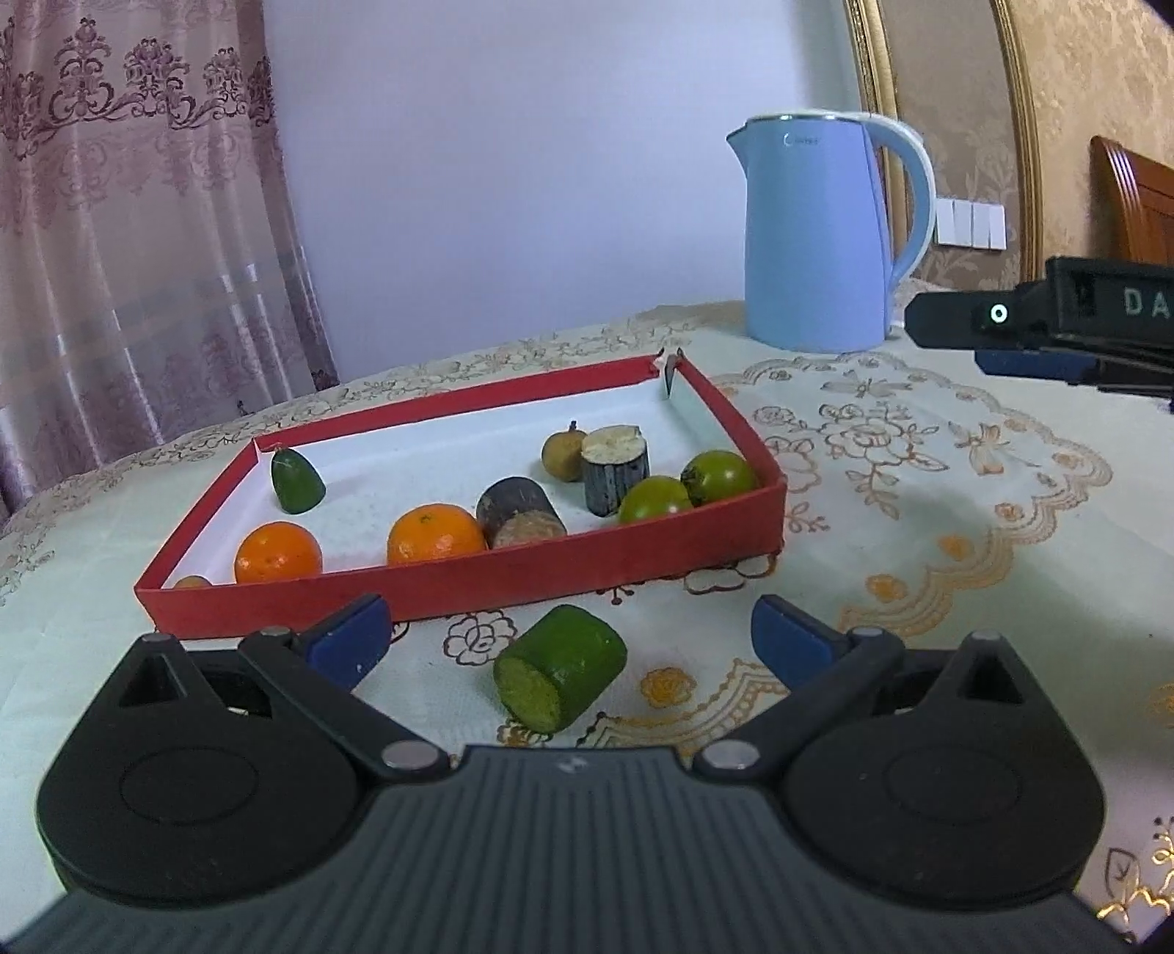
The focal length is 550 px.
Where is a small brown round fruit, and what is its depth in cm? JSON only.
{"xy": [564, 448], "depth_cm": 30.4}
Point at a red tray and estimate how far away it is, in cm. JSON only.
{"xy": [739, 528], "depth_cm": 22.2}
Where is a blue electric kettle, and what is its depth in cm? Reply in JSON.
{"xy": [821, 269], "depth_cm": 44.2}
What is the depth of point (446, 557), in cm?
20.7
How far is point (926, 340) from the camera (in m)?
0.147
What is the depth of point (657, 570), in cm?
22.6
